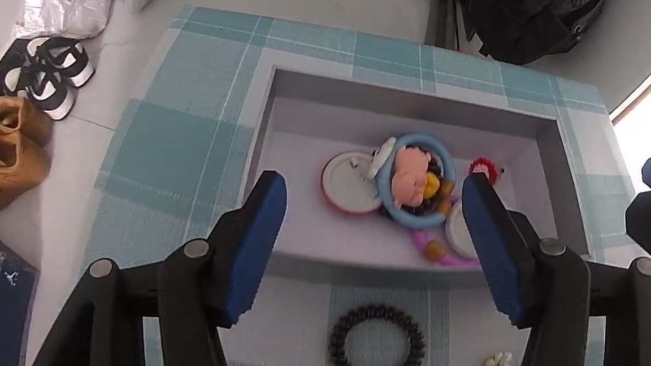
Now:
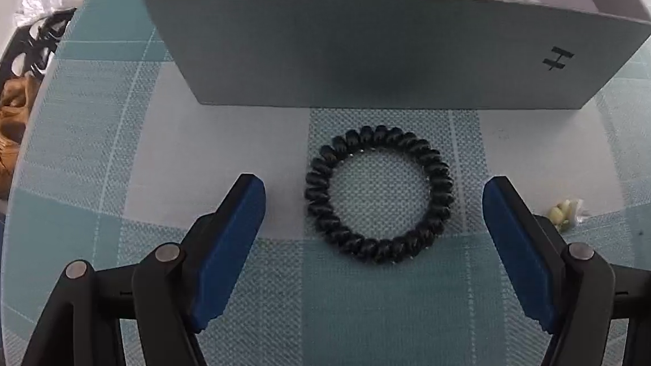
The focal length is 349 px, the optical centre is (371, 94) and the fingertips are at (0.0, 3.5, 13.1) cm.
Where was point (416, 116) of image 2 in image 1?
[406, 296]
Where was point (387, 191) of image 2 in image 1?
[381, 345]
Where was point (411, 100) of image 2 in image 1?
[404, 279]
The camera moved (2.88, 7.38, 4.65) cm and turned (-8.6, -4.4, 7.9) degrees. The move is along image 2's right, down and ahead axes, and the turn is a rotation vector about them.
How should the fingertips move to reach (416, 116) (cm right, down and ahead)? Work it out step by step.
Match in image 1: (406, 296)
Lens distortion: too large to triangulate
Depth ≈ 14.0 cm
Right of the camera = (x − centre x) × depth / focal length = (416 − 371) × 14.0 / 349 = 1.8 cm
Down from the camera = (y − centre y) × depth / focal length = (116 − 94) × 14.0 / 349 = 0.9 cm
Offset = (right, down, depth) − fingertips = (1.8, 0.9, 14.0) − (0.0, 3.5, 13.1) = (1.8, -2.6, 0.9) cm
Between the fingers? no
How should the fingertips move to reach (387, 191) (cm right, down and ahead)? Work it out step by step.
Match in image 1: (381, 345)
Lens distortion: too large to triangulate
Depth ≈ 12.3 cm
Right of the camera = (x − centre x) × depth / focal length = (387 − 371) × 12.3 / 349 = 0.6 cm
Down from the camera = (y − centre y) × depth / focal length = (191 − 94) × 12.3 / 349 = 3.4 cm
Offset = (right, down, depth) − fingertips = (0.6, 3.4, 12.3) − (0.0, 3.5, 13.1) = (0.6, -0.1, -0.8) cm
Between the fingers? yes
